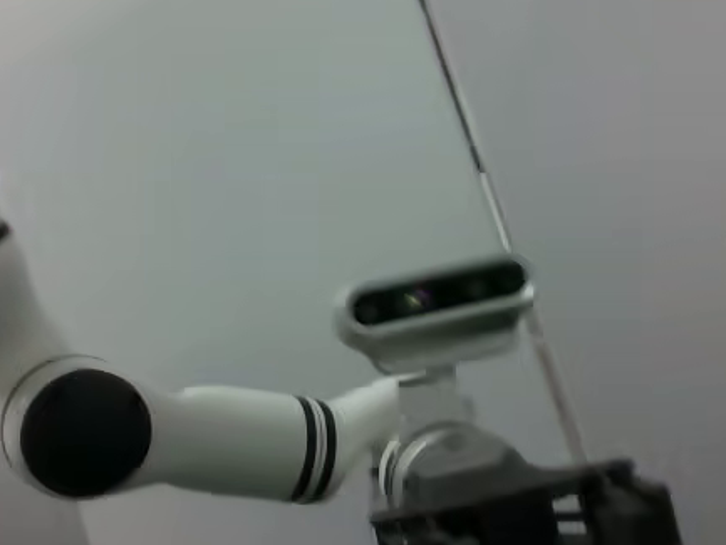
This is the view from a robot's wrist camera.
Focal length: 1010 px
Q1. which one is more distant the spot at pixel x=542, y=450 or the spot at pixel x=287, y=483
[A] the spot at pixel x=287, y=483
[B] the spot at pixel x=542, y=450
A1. B

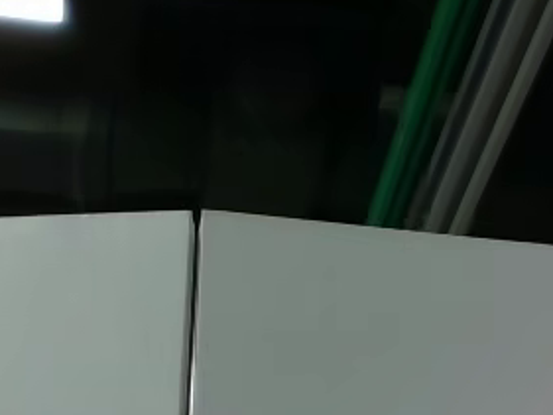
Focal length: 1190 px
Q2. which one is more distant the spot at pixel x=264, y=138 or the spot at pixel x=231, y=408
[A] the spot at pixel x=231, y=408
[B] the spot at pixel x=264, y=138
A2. B

